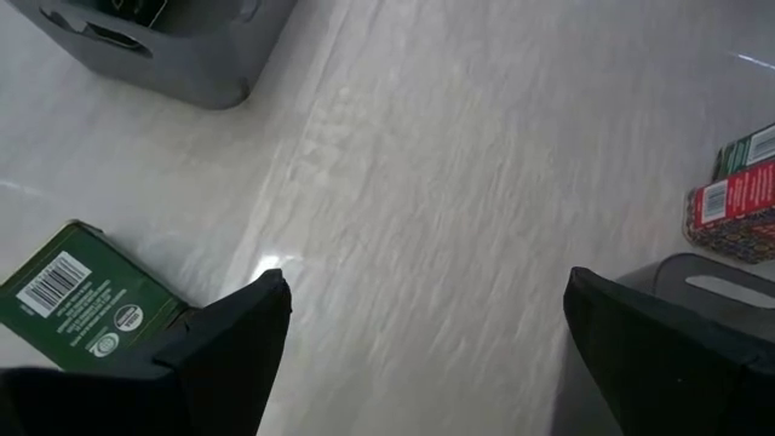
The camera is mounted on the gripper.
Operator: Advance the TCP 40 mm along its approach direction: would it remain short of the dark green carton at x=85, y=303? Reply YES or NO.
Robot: YES
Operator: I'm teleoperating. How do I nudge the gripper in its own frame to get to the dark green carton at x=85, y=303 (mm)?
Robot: Left by 177 mm, then down by 58 mm, then forward by 86 mm
